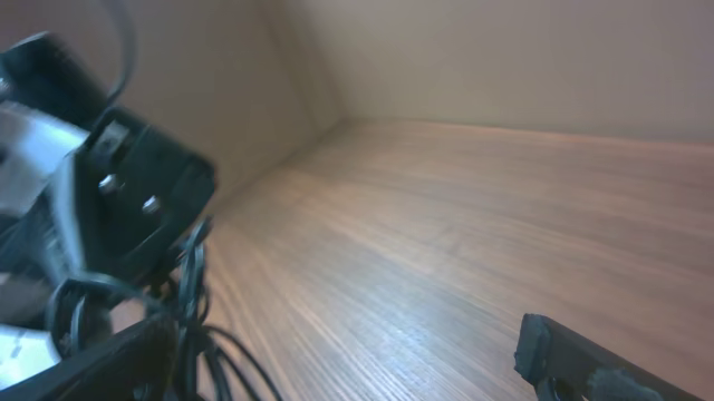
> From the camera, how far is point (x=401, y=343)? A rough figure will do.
Roughly 43 centimetres
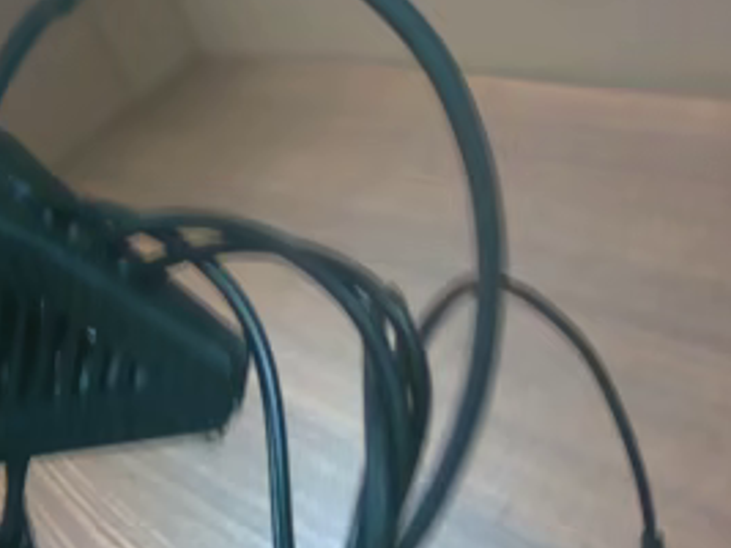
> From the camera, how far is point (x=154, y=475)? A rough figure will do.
Roughly 58 centimetres
